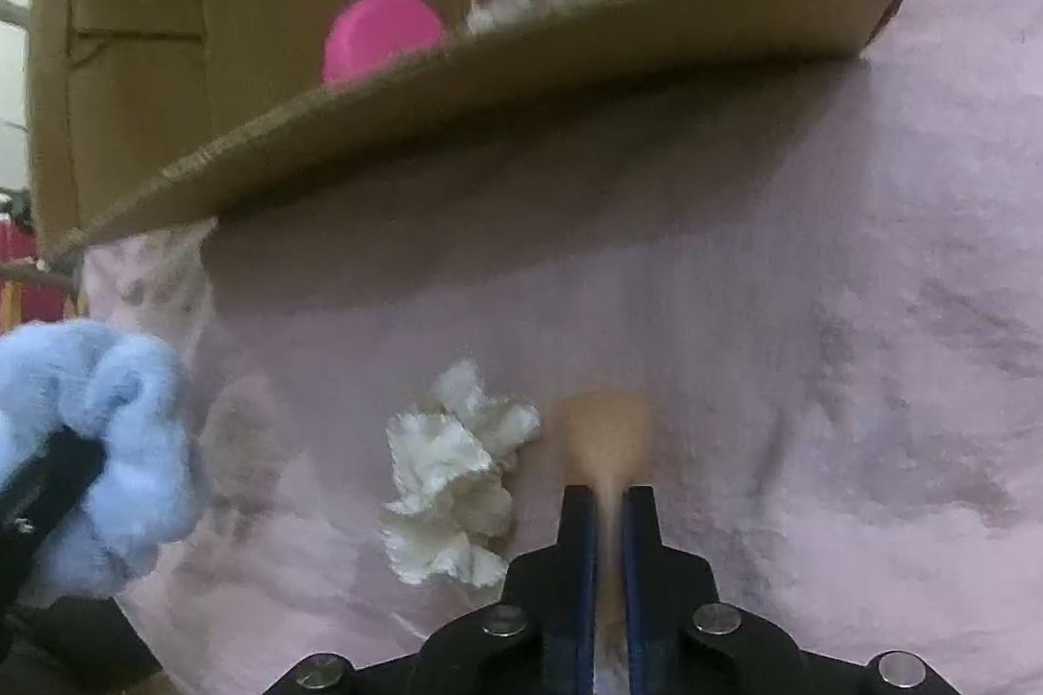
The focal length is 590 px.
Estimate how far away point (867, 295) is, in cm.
11.8
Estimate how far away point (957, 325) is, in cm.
10.9
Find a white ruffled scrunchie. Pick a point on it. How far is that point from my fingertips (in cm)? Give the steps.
Where the fingertips would meet: pixel (613, 518), depth ≈ 12.9 cm
White ruffled scrunchie: pixel (448, 476), depth ≈ 12.4 cm
Ahead = object depth − fingertip depth = 12.4 − 12.9 = -0.5 cm
Right of the fingertips ≈ -3.6 cm
Down from the fingertips ≈ -1.0 cm
Straight-line distance = √(ahead² + right² + down²) = √((-0.5)² + (-3.6)² + (-1.0)²) = 3.8 cm
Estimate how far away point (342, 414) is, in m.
0.182
